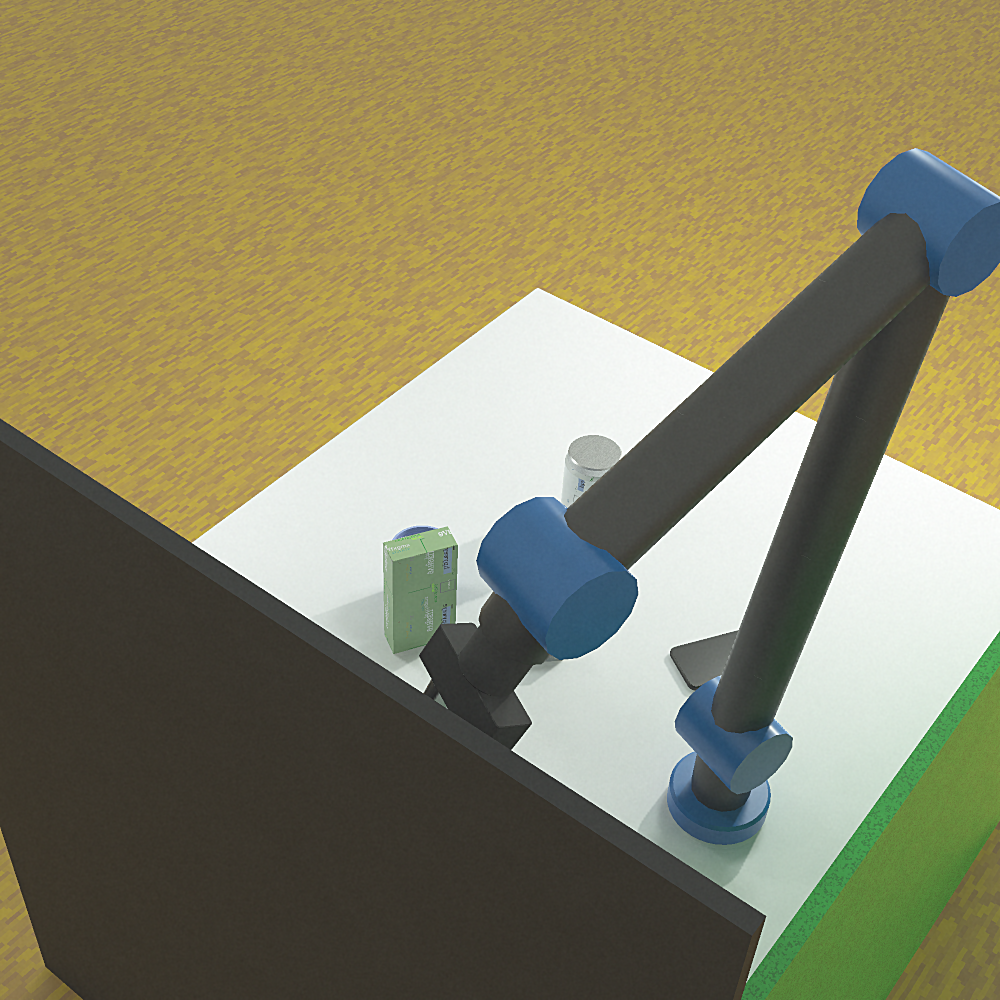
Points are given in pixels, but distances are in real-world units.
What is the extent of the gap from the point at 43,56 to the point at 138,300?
4.250ft

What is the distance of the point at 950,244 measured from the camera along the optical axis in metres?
1.268

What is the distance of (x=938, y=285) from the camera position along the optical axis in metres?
1.298

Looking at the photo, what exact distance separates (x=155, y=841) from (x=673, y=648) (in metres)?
0.713

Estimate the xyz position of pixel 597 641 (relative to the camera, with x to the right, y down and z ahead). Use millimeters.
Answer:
(80, 117, 1237)

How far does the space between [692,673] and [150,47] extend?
3.283 m

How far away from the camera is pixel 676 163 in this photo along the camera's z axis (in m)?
4.161

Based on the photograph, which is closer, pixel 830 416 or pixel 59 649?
pixel 830 416

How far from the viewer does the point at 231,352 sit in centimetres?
346.7

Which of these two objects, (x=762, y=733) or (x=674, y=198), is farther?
(x=674, y=198)

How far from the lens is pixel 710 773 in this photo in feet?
5.720

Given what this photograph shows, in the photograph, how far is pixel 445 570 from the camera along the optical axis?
1.910m

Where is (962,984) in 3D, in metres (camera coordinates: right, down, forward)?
(0.733, 0.767, 2.377)

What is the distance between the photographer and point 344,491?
220.5cm

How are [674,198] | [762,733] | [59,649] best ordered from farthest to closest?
[674,198] > [762,733] > [59,649]

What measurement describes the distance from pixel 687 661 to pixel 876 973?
0.490 meters

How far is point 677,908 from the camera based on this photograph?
108.9 cm

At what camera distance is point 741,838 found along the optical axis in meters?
1.780

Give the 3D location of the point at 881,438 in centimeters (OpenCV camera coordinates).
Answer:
(36.5, -5.9, 143.6)

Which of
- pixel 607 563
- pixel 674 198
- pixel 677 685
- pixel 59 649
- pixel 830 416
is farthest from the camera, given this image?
pixel 674 198

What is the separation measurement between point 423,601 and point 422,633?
2.43 inches

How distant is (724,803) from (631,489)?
26.59 inches
